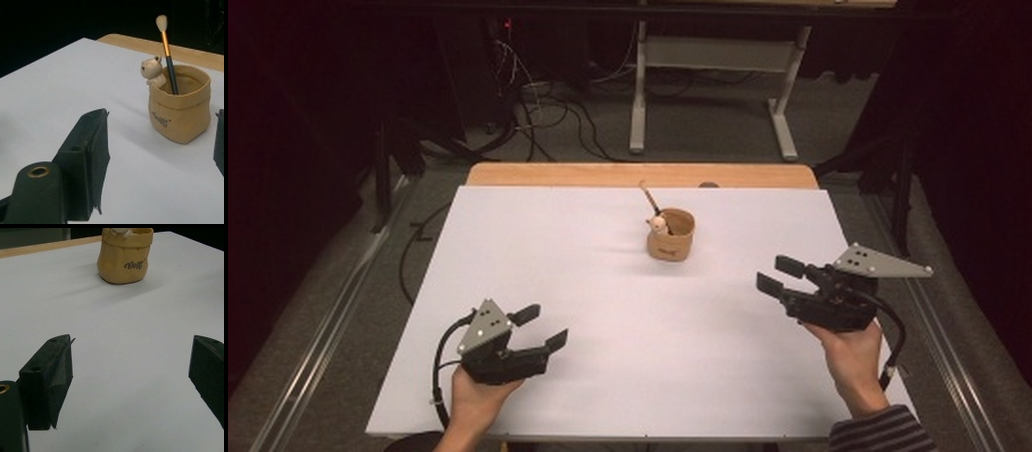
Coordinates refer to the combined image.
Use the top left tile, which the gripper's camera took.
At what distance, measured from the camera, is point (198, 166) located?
0.280 m

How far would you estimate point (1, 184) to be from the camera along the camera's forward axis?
33.4cm

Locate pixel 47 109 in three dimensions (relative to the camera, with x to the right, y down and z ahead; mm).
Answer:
(-115, -4, 460)

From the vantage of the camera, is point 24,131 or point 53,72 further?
point 53,72

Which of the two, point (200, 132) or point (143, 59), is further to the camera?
point (143, 59)

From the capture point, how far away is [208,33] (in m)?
1.769

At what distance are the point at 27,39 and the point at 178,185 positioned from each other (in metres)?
0.851

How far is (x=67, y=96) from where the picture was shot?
0.481m

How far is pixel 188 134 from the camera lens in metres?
0.300

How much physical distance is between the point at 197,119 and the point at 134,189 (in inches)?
4.38

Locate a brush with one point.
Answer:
(165,51)

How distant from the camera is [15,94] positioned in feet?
1.738

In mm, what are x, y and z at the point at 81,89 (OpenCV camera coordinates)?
(-58, -44, 492)

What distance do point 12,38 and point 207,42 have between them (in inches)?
53.94

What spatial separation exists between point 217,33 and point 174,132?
1.801 metres

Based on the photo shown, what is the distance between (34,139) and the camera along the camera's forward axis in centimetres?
39.6

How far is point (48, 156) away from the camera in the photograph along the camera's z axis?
35.8 centimetres

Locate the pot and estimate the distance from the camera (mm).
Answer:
[180,112], 281 mm
